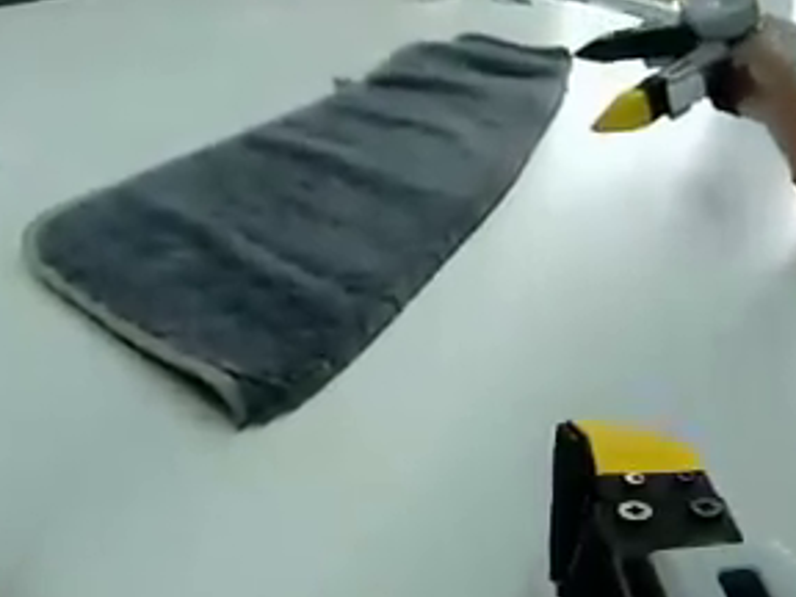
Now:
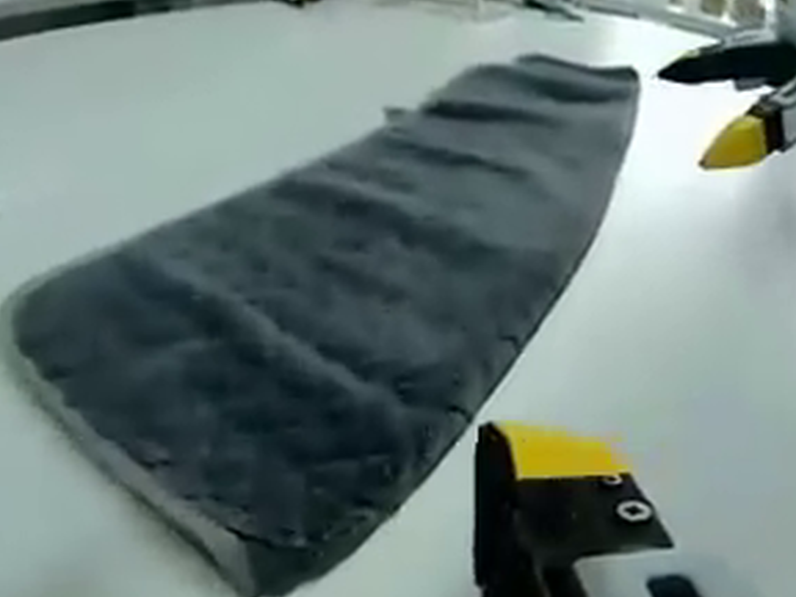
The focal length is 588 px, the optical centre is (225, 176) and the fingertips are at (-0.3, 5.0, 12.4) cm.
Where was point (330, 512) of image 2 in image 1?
[297, 361]
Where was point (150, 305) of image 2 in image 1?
[146, 227]
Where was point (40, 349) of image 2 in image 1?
[61, 261]
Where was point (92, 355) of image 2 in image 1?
[105, 262]
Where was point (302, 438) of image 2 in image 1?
[271, 313]
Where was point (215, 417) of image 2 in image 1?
[205, 301]
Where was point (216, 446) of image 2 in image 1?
[208, 320]
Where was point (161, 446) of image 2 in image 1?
[167, 321]
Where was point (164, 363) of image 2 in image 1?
[162, 267]
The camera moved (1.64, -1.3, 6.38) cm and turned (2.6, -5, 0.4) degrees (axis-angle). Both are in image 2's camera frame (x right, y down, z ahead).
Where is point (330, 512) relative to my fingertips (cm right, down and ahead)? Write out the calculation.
Match in image 1: (297, 361)
Lens distortion: too large to triangulate
Depth by eye ~ 13.6 cm
Right of the camera ~ 2.8 cm
Down from the camera ~ 8.9 cm
Offset = (right, down, depth) - fingertips = (2.8, 8.9, 13.6) - (-0.3, 5.0, 12.4) = (3.1, 3.9, 1.2) cm
Between the fingers? no
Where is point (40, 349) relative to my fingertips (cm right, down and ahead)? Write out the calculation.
Match in image 1: (61, 261)
Lens distortion: too large to triangulate
Depth by eye ~ 20.5 cm
Right of the camera ~ -6.9 cm
Down from the camera ~ 6.5 cm
Offset = (right, down, depth) - fingertips = (-6.9, 6.5, 20.5) - (-0.3, 5.0, 12.4) = (-6.6, 1.5, 8.1) cm
Between the fingers? no
